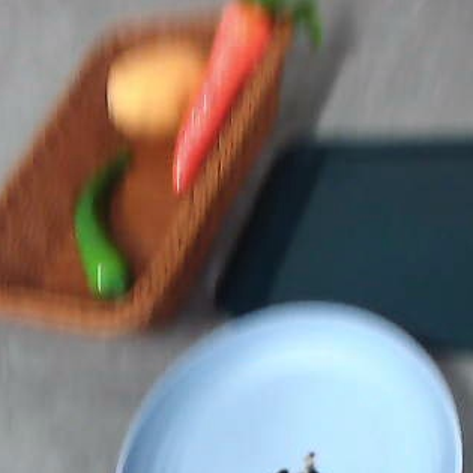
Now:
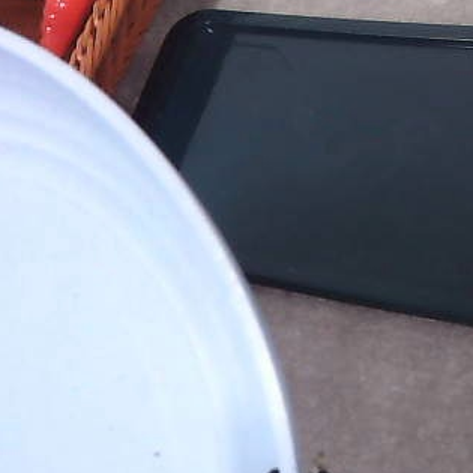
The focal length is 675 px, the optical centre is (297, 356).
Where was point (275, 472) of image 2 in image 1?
on the gripper
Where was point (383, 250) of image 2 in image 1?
[468, 305]
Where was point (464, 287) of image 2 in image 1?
out of view
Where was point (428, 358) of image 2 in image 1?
out of view
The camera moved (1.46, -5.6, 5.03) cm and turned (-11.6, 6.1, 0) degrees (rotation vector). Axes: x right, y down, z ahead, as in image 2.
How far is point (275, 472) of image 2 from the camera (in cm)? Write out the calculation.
Same point in image 1: it moves with the camera, so can't triangulate
Estimated depth ≈ 12.6 cm
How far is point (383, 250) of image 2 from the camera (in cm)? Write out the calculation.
Same point in image 1: (468, 305)
Lens distortion: small
Without the rotation = (468, 305) rotated by (11.6, -6.1, 0) degrees = (398, 166)
Parallax in y = 166 − 250 = -84 px
Pixels from centre = 166 − 356 = -190 px
Depth = (focal length × move down − pixels from centre × move ahead) / parallax = (675 × (-5.6) − (-190) × 5.03) / (-84) = (-3780 − (-955.7)) / (-84) = -2824.3 / (-84) = 33.6 cm
